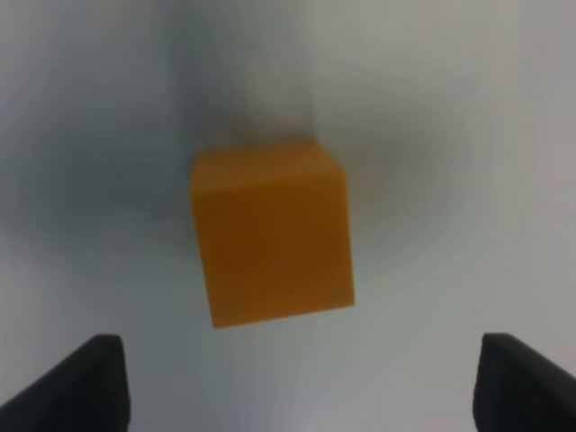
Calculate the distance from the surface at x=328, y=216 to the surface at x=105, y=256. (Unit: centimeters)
It comes to 7.6 centimeters.
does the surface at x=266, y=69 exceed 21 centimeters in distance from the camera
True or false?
false
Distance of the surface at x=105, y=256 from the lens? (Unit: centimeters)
I'd estimate 17.2 centimeters.
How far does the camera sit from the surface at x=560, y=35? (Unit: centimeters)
About 17.3 centimeters.
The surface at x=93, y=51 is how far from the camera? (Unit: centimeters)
15.1 centimeters.
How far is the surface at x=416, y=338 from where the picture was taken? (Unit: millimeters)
The surface at x=416, y=338 sits about 204 millimeters away.
